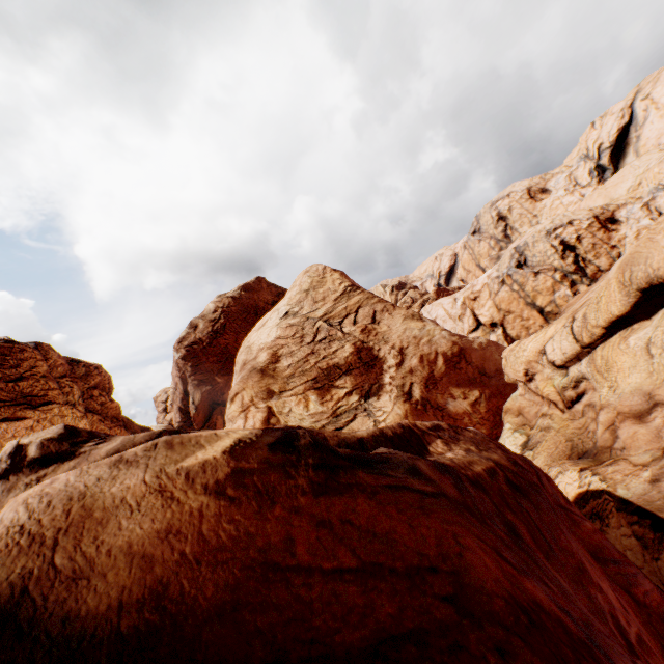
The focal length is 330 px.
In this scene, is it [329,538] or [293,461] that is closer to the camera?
[329,538]

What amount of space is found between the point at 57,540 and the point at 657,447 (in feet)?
55.7

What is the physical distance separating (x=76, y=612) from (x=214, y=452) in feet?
5.85

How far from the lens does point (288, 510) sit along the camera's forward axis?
12.4ft

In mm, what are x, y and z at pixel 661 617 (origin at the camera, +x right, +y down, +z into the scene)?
(7364, 6390, 7422)

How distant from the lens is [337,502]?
396 centimetres

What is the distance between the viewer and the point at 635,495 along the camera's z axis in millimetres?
11516

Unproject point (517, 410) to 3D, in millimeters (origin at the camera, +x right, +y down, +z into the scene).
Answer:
(12376, 5235, 22188)

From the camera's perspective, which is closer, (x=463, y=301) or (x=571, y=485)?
(x=571, y=485)

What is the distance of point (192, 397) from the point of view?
4919 cm

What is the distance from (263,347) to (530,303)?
117ft

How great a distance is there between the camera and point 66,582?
10.4ft

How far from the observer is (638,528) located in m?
10.7

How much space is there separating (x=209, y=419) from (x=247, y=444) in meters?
49.7

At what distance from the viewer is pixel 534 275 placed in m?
43.6

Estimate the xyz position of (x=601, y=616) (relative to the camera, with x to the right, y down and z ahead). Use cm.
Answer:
(449, 475, 554)

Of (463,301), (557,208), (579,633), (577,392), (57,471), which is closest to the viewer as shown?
(579,633)

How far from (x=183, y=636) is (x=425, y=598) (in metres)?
2.49

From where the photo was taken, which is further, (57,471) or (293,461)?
(57,471)

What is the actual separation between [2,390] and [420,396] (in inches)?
1214

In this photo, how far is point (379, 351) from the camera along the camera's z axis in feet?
102

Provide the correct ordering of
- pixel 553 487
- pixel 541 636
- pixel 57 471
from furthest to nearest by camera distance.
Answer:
pixel 553 487
pixel 57 471
pixel 541 636

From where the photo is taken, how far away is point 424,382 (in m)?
29.2
